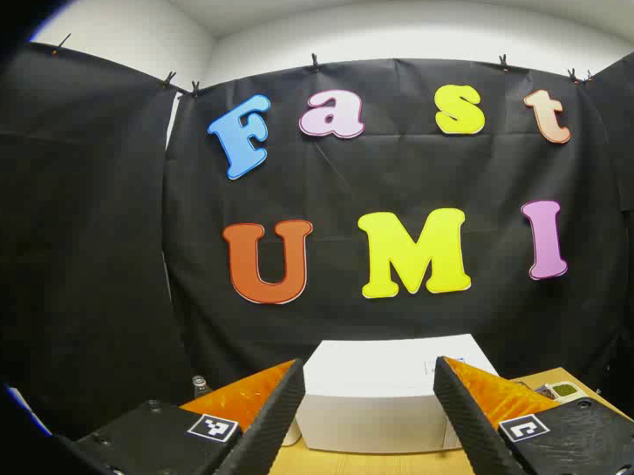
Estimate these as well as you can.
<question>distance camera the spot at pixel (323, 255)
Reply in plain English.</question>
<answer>Roughly 84.6 cm from the viewpoint.</answer>
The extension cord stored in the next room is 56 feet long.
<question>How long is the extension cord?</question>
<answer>56 feet</answer>
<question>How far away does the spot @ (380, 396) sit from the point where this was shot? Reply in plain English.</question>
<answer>Roughly 39.0 cm.</answer>
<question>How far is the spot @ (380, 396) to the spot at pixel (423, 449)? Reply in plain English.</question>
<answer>Approximately 21.5 cm.</answer>
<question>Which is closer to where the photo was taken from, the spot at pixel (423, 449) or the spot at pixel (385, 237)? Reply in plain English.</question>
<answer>Pretty sure it's the spot at pixel (423, 449).</answer>
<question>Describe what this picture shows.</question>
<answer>A gripper with two dark fingers points toward a white box-like object on a table, with colourful letters spelling "Fast UMI" on a black backdrop behind it.</answer>
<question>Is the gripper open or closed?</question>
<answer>The gripper is open.</answer>
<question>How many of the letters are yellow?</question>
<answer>Two letters</answer>
